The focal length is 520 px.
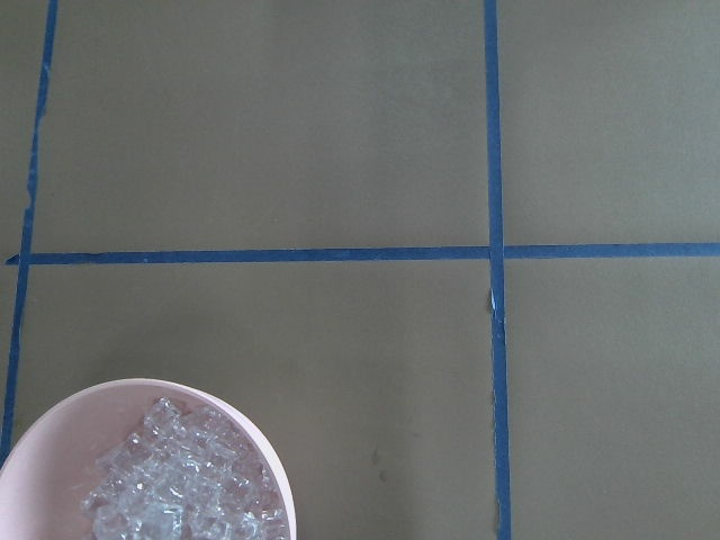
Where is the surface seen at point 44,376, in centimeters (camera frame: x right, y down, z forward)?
(-27.0, 9.2, 44.1)

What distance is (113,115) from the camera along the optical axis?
18.40 inches

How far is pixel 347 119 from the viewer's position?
0.438 metres

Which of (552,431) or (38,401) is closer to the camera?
(552,431)

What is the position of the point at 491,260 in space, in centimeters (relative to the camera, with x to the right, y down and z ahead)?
(10.2, -0.6, 40.8)

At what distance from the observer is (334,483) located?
0.399 meters

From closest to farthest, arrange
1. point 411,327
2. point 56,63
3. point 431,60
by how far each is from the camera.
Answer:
point 411,327 < point 431,60 < point 56,63

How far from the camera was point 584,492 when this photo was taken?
1.237 ft

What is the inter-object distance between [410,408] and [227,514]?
149 millimetres

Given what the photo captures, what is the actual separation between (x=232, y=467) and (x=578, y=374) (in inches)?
10.31

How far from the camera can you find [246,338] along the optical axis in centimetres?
42.3

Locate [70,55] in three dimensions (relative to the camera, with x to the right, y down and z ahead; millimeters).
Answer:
(-270, -198, 482)

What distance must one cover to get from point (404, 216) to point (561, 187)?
125 mm

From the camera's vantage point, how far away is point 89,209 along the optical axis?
18.01 inches

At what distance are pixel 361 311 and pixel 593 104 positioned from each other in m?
0.248

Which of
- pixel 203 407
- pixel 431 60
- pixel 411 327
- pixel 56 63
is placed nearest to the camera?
pixel 203 407

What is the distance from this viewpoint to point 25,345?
447 mm

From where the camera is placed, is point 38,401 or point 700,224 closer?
point 700,224

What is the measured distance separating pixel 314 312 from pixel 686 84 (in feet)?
1.132

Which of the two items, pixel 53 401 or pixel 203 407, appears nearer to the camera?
pixel 203 407

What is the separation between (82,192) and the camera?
1.511 feet

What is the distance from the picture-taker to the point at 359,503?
1.295 ft

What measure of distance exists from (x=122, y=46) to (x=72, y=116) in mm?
78
